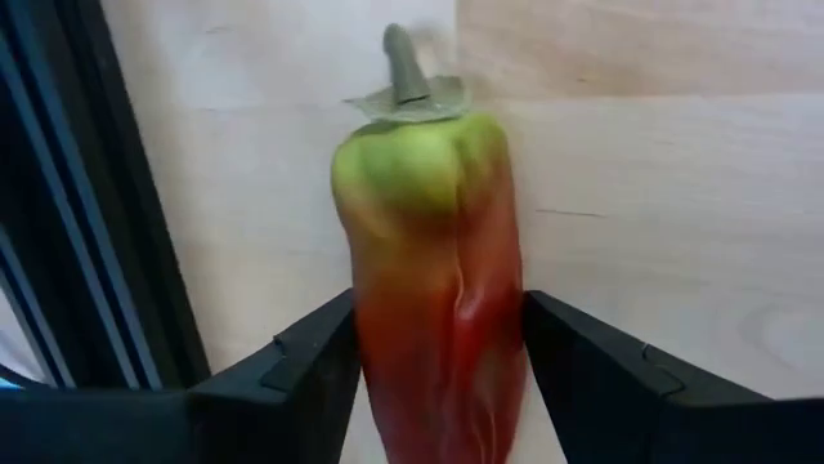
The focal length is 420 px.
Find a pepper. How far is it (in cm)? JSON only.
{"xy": [421, 172], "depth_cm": 8.1}
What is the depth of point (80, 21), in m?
0.116
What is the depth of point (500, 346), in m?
0.096
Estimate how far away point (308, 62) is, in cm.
10.2
